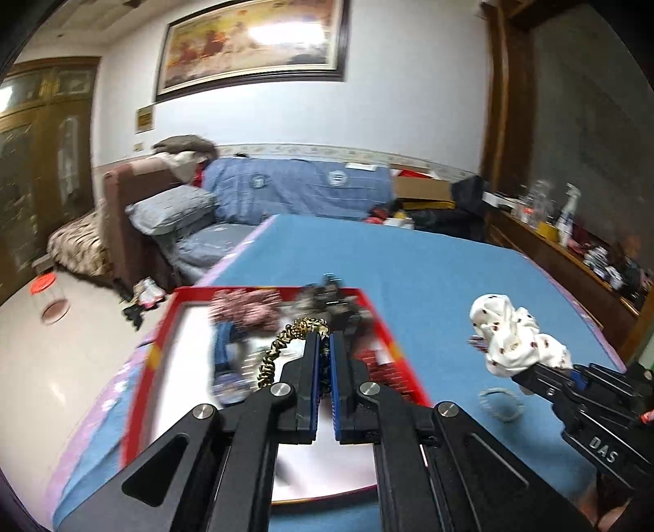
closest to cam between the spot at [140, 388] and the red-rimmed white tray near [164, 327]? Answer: the spot at [140, 388]
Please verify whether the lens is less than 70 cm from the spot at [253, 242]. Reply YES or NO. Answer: YES
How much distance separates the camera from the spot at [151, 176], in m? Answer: 1.345 m
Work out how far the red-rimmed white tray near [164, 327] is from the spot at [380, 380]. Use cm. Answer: 24.6 cm
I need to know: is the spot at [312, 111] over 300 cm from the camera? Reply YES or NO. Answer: NO
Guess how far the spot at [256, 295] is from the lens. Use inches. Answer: 12.2 in
